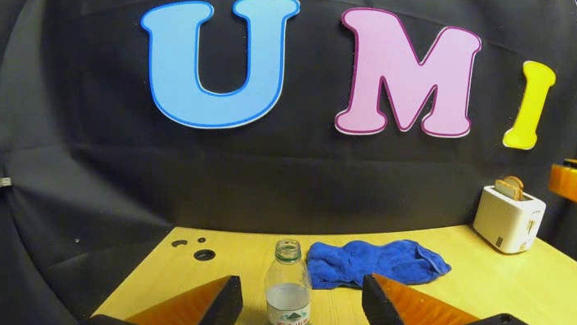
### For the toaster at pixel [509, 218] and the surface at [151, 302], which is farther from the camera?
the toaster at pixel [509, 218]

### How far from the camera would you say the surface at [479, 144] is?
about 53.4cm

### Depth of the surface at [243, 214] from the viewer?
about 60.6cm

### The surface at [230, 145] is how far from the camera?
about 51.6cm

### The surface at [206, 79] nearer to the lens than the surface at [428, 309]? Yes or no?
no

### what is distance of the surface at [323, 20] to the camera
about 43.4cm

